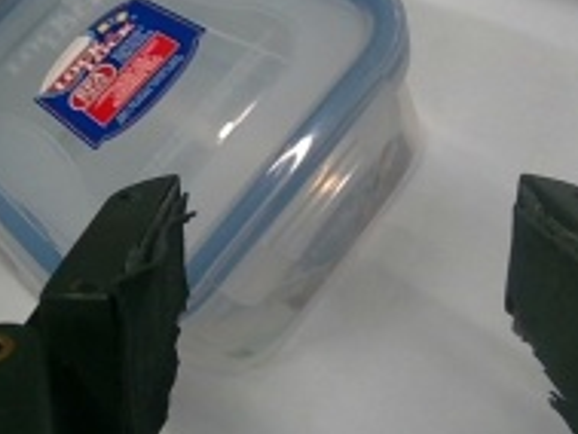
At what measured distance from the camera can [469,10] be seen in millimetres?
189

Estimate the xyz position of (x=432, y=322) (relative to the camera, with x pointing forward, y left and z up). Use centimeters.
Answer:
(15.3, -3.3, -2.4)

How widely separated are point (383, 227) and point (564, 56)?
65 millimetres

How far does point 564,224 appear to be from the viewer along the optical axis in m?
0.087

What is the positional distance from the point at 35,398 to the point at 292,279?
11.3cm

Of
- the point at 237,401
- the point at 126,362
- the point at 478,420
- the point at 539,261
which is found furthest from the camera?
the point at 237,401

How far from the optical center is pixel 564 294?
0.087 metres

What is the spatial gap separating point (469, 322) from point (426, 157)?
1.80 inches

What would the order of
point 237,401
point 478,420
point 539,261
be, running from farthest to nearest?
point 237,401 > point 478,420 > point 539,261

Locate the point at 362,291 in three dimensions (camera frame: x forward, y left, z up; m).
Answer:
(0.163, -0.018, -0.018)

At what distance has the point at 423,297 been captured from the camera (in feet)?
0.511

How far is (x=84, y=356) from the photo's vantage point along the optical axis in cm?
7.0

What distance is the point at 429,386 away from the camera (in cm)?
14.6

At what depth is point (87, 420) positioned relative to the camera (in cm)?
7.3

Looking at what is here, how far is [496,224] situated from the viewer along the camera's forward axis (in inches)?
6.20

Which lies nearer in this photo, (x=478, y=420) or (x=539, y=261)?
(x=539, y=261)

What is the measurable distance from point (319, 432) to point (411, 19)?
12.0 cm

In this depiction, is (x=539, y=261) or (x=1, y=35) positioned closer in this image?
(x=539, y=261)

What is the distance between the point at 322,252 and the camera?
171 millimetres

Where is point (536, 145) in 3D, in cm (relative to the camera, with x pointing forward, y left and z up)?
(16.2, -6.1, 1.8)
